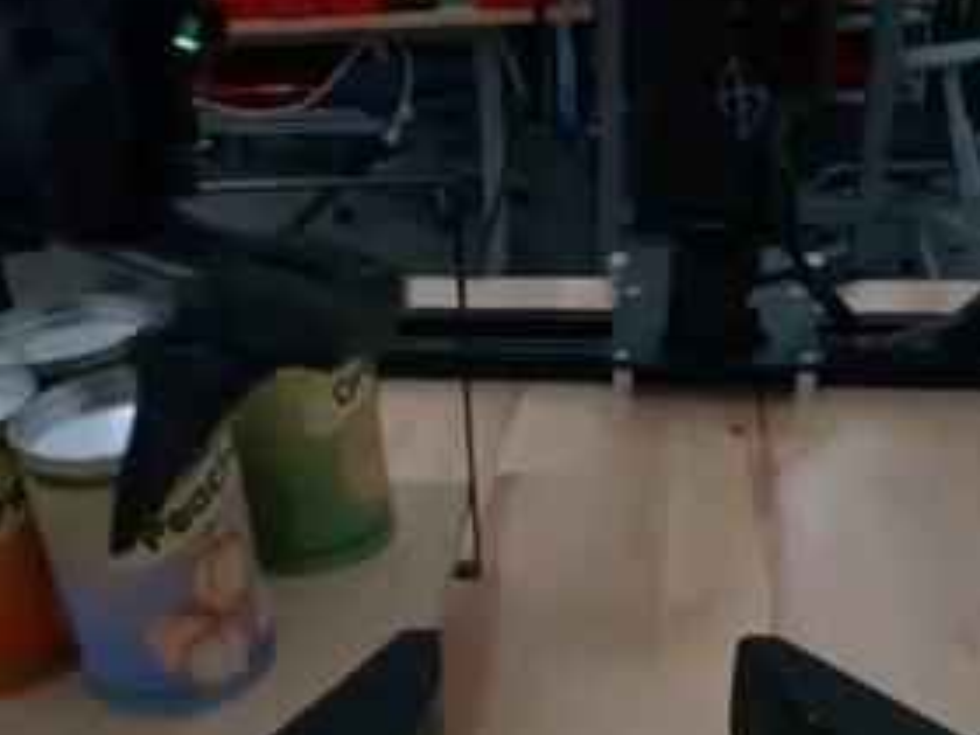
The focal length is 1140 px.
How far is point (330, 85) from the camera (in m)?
3.711
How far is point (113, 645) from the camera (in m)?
0.366
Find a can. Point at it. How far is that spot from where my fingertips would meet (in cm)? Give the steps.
Where the fingertips would meet: pixel (613, 702), depth ≈ 11.0 cm
Can: pixel (169, 610), depth ≈ 36.0 cm
Forward = object depth - fingertip depth = 36.0 - 11.0 = 25.0 cm
Right of the fingertips ≈ -11.7 cm
Down from the fingertips ≈ 1.5 cm
Straight-line distance = √(forward² + right² + down²) = √(25.0² + (-11.7)² + 1.5²) = 27.6 cm
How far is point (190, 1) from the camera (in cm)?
27.3
